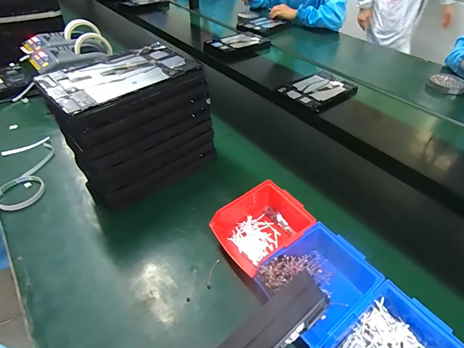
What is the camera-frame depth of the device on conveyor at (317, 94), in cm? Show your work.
Opposite edges: (277, 90), (357, 86)
Real size across the view ≈ 24.8 cm
Size in the image = √((357 − 277)² + (90 − 86)²) = 80 px
Focal length ≈ 300 px
Depth = focal length × real size / size in the image = 300 × 24.8 / 80 = 93.0 cm
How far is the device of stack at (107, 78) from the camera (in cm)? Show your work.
Opposite edges: (49, 97), (191, 59)
Real size across the view ≈ 25.6 cm
Size in the image = √((191 − 49)² + (97 − 59)²) = 147 px
Depth = focal length × real size / size in the image = 300 × 25.6 / 147 = 52.2 cm
